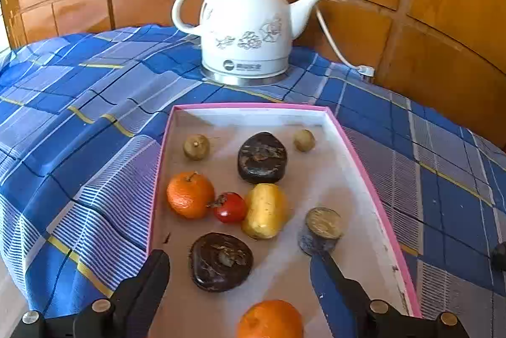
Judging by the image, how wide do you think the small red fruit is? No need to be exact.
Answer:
Around 25 millimeters
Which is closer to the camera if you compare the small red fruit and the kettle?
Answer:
The small red fruit
